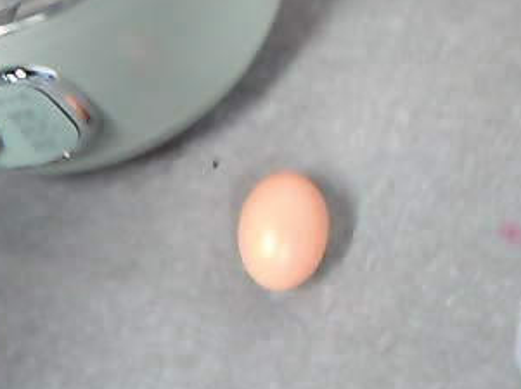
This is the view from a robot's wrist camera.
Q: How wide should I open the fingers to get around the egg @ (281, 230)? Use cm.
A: 4.4 cm.
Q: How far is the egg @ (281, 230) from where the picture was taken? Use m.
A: 0.360 m.
